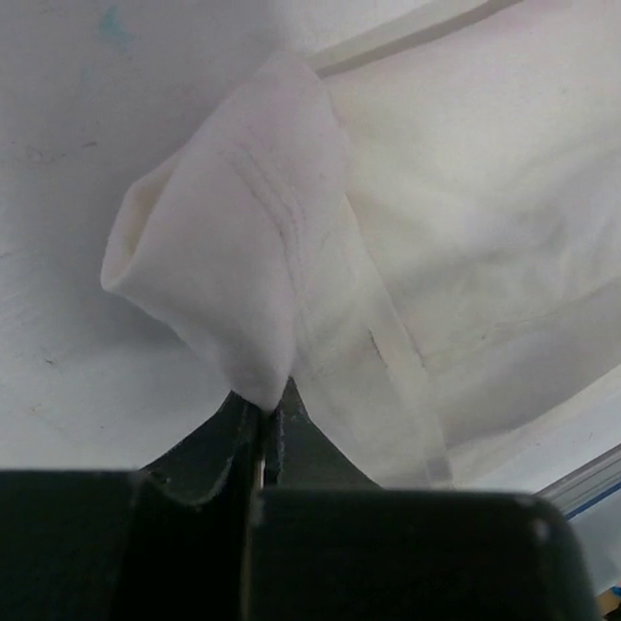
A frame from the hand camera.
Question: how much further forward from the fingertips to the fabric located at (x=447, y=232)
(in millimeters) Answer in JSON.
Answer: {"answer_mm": 41}

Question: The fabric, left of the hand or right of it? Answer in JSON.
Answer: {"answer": "right"}

